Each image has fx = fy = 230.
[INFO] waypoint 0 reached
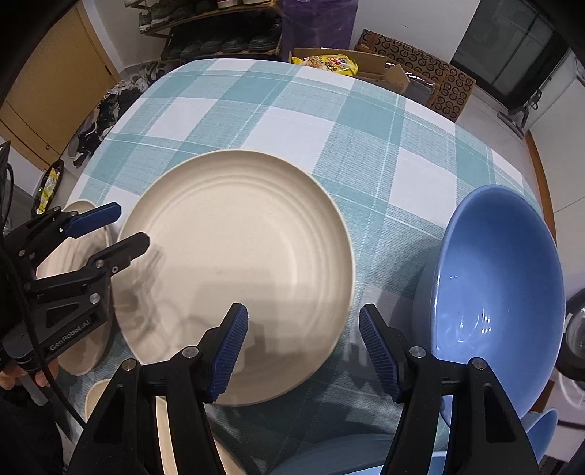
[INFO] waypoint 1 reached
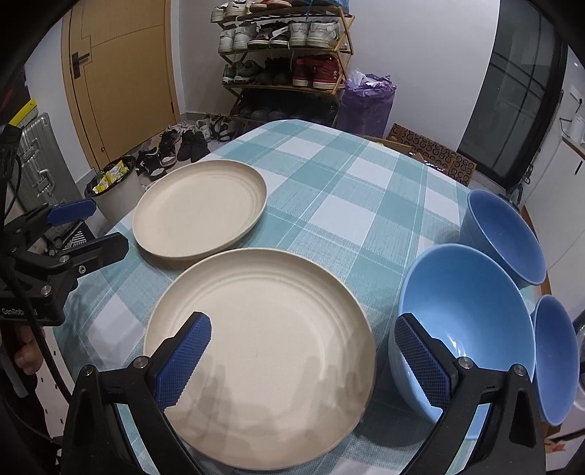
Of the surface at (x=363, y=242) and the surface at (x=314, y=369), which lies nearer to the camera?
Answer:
surface at (x=314, y=369)
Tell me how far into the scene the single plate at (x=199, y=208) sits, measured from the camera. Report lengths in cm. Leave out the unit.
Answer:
29.0
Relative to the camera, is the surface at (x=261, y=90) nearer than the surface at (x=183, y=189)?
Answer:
No
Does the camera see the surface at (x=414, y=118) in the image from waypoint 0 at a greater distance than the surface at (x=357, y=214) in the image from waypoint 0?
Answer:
Yes
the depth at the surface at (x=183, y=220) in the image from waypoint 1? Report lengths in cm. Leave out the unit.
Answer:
27.6
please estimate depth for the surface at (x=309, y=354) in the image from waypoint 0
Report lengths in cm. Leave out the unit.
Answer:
14.1
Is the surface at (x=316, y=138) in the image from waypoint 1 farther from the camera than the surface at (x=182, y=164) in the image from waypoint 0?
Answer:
Yes
